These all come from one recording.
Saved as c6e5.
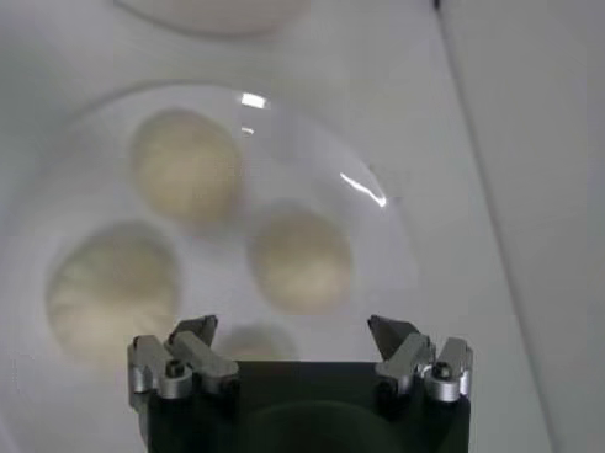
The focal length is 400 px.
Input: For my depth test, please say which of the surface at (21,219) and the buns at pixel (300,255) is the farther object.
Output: The buns at pixel (300,255).
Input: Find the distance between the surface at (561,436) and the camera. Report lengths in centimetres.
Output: 37.1 cm.
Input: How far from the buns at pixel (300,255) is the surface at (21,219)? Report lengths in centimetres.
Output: 19.5 cm.
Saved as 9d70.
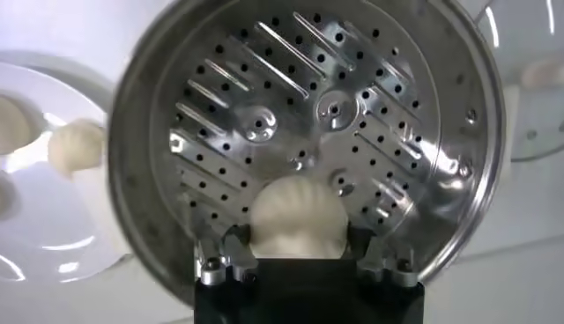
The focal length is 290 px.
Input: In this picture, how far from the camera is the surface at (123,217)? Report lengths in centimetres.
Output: 20.8 cm.
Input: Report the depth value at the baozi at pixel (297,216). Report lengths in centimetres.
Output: 22.0 cm.
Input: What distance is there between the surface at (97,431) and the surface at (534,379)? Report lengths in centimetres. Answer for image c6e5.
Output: 36.4 cm.
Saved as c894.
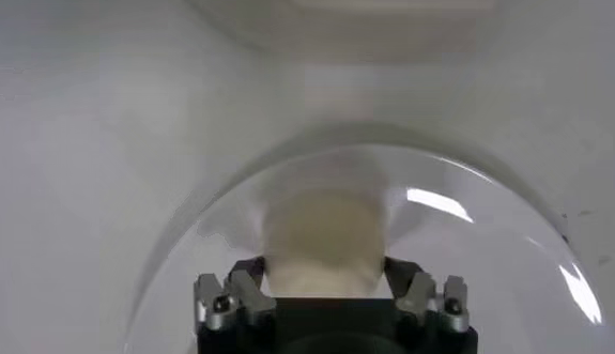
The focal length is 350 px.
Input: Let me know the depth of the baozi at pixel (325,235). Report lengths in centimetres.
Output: 24.2 cm.
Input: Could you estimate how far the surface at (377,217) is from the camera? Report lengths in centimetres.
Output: 23.7 cm.
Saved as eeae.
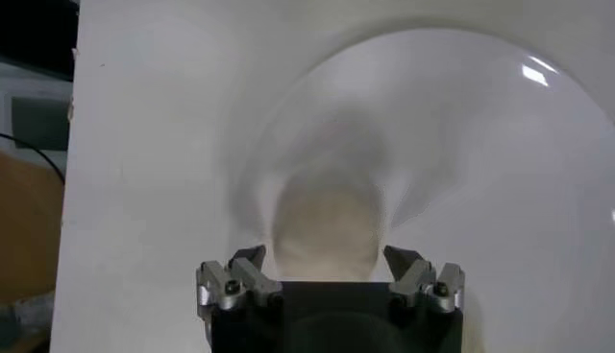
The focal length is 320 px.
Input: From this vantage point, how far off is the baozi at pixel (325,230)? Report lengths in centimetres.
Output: 25.0 cm.
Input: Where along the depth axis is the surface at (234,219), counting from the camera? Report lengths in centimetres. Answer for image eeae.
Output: 23.4 cm.
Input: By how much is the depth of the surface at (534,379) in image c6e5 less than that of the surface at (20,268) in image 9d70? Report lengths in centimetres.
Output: 6.4 cm.
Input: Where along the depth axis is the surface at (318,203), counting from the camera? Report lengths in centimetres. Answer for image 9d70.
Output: 22.7 cm.
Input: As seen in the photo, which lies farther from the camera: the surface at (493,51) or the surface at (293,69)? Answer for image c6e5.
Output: The surface at (493,51).
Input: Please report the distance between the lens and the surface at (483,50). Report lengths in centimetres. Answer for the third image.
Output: 26.9 cm.
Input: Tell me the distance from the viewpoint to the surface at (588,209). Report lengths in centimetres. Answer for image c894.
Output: 25.5 cm.
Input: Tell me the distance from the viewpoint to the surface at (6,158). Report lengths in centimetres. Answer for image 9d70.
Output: 38.8 cm.
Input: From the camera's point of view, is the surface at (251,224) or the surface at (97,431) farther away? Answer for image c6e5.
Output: The surface at (251,224).
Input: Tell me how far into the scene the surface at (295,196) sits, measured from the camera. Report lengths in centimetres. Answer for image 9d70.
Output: 22.7 cm.
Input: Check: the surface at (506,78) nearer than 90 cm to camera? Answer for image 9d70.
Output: Yes.
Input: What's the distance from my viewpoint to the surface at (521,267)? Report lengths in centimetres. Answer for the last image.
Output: 25.3 cm.
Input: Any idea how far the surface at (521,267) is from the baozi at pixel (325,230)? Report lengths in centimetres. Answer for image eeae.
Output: 16.2 cm.
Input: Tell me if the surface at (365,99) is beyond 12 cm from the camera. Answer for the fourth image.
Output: Yes.
